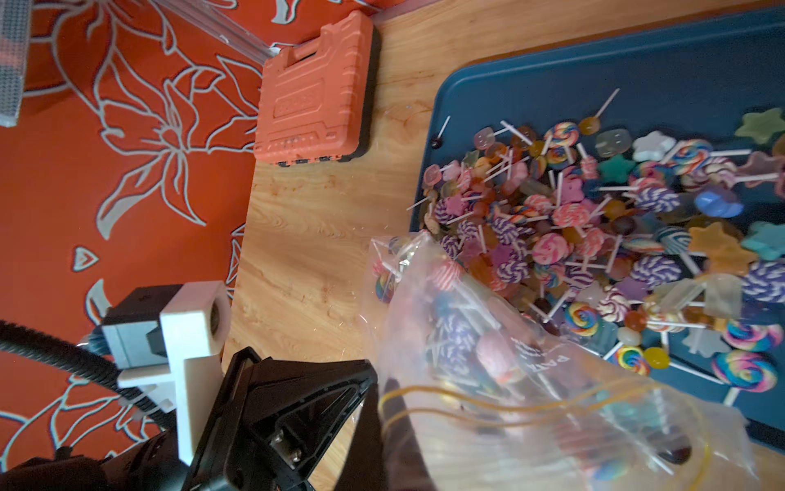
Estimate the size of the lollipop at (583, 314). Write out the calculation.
Physical size ≈ 2.6 cm
Opposite edges: (579, 335), (586, 303)
Apparent size = √((586 − 579)² + (335 − 303)²) = 33 px
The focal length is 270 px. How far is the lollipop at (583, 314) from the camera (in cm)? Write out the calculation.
Depth = focal length × physical size / apparent size = 270 × 2.6 / 33 = 21.3 cm
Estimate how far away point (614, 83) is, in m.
0.244
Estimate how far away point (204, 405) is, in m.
0.151
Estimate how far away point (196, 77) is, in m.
0.586
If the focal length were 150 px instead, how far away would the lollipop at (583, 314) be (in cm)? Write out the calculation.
Depth = focal length × physical size / apparent size = 150 × 2.6 / 33 = 11.8 cm
